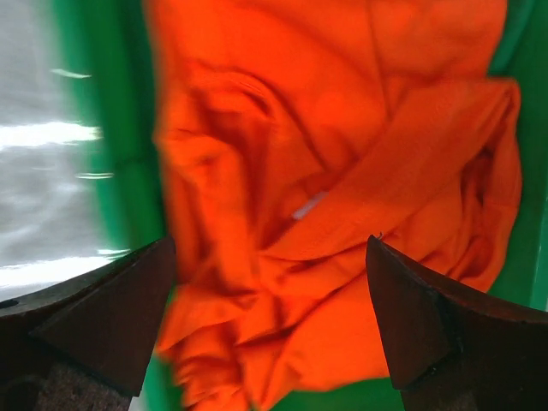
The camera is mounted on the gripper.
Input: how far is it the rigid green plastic tray near (103, 167) to the crumpled bright orange cloth t-shirt near (325, 171)
Output: 12cm.
Input: I need to know: is the crumpled bright orange cloth t-shirt near (325, 171) over 50cm from the camera?
Output: No.
Input: please estimate depth for the rigid green plastic tray near (103, 167)
Output: 16cm.
Input: Checking: how far is pixel (162, 65) from my camera right now?
Output: 17cm.
